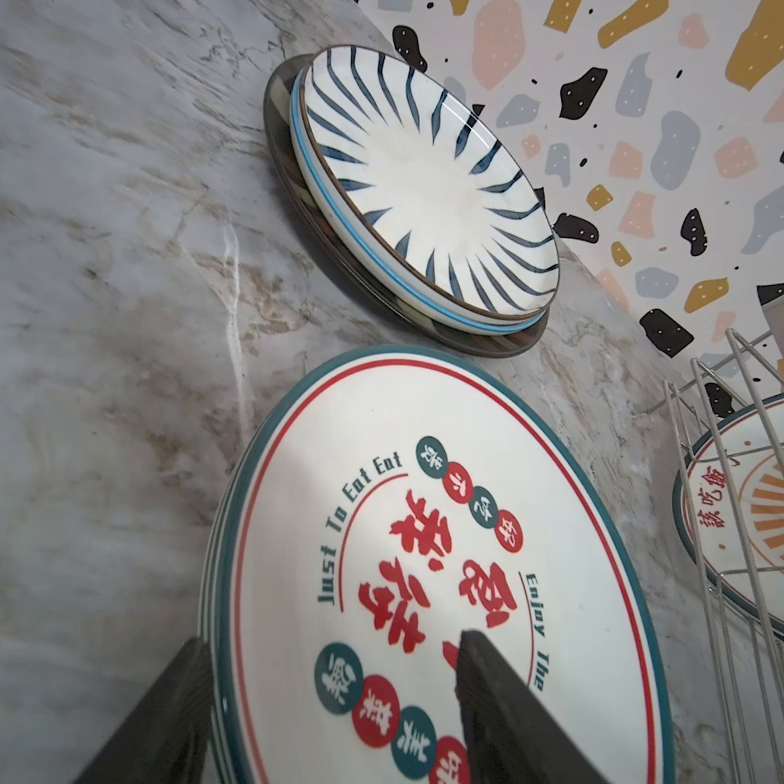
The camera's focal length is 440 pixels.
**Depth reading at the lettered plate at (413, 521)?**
17.8 cm

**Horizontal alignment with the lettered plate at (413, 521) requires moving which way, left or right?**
right

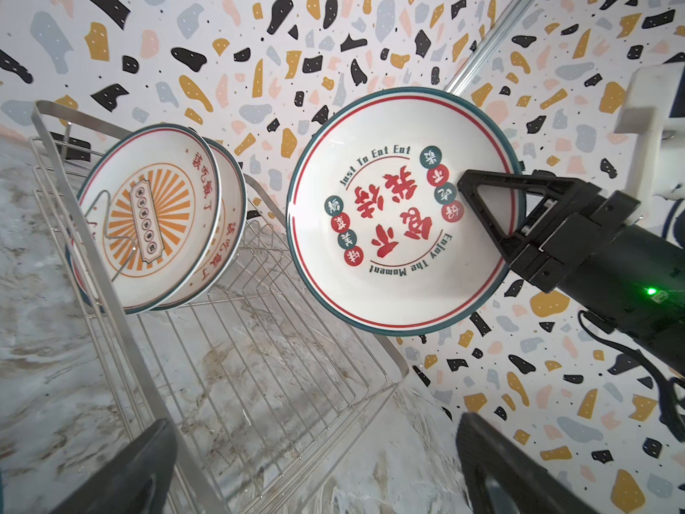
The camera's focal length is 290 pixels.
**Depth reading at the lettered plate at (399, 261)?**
26.8 cm

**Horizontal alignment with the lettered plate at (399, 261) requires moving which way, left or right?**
right

